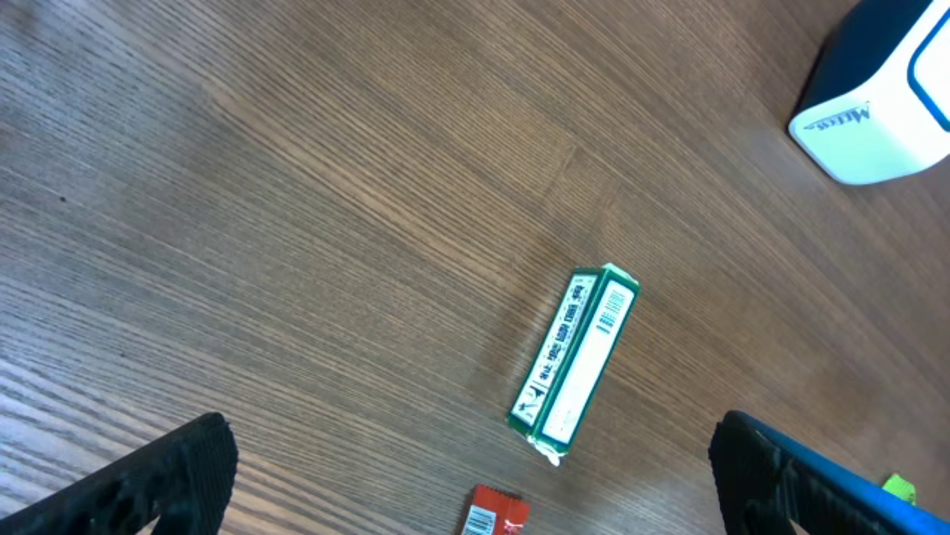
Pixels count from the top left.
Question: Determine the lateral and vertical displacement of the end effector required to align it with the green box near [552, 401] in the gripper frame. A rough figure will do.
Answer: 4 cm right and 9 cm down

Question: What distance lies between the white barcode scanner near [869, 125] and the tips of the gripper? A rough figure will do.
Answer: about 35 cm

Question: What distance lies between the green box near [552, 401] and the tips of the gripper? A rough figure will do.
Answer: about 15 cm

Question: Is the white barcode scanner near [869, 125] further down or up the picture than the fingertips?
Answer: up

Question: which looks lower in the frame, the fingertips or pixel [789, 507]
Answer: pixel [789, 507]

